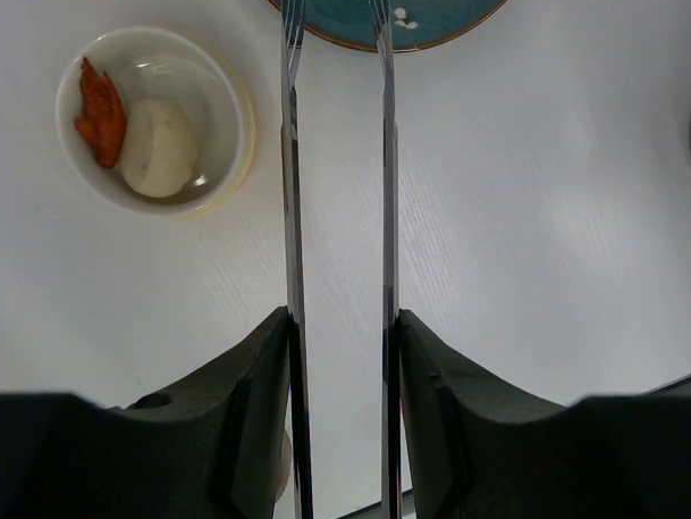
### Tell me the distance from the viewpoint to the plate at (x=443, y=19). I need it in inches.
11.2 in

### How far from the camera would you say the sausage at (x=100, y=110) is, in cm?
26.6 cm

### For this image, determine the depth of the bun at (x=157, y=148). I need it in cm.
26.1 cm

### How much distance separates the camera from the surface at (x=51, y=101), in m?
0.306 m

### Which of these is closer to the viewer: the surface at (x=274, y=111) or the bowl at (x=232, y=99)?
The bowl at (x=232, y=99)

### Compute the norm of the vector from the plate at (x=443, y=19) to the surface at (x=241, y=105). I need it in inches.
5.6 in

